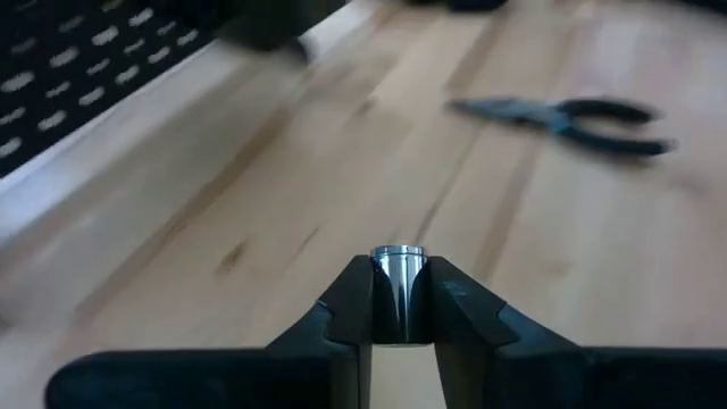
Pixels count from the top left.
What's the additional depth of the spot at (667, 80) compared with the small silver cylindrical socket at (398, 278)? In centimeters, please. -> 22.4 cm
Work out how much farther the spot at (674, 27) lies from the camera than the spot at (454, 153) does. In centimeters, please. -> 11.4 cm
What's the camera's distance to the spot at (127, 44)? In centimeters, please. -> 22.1 cm
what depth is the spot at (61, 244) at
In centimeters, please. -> 19.7 cm
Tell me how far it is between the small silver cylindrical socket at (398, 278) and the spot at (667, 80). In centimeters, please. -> 36.2 cm
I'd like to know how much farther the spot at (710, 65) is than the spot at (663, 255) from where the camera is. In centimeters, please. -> 11.7 cm
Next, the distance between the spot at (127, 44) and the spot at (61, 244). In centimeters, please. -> 12.3 cm
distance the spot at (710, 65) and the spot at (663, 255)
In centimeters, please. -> 23.9 cm
